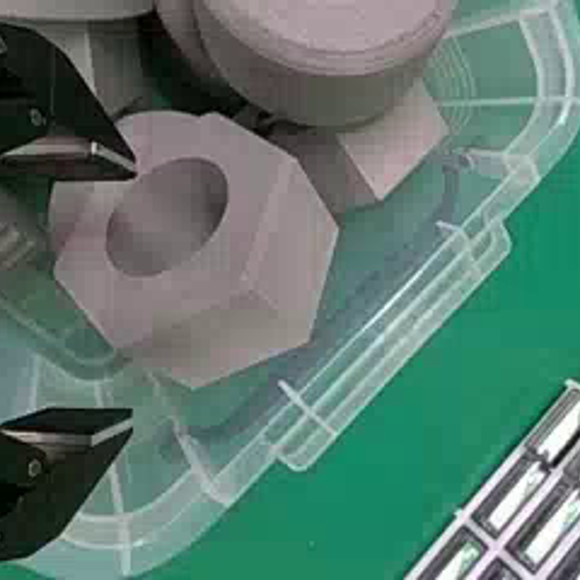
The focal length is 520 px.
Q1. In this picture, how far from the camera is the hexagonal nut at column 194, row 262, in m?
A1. It's about 0.168 m away.

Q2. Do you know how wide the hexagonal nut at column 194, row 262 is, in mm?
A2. Somewhere near 94 mm.

